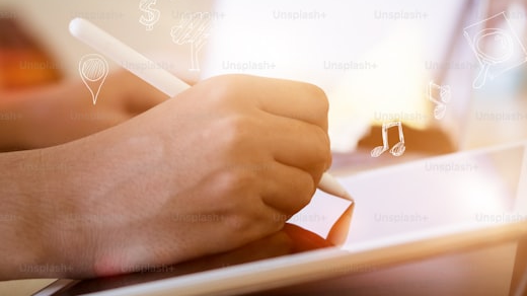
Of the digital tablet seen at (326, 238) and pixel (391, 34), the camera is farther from pixel (391, 34).
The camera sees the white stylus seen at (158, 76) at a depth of 50.2 cm.
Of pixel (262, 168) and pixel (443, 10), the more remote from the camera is pixel (443, 10).
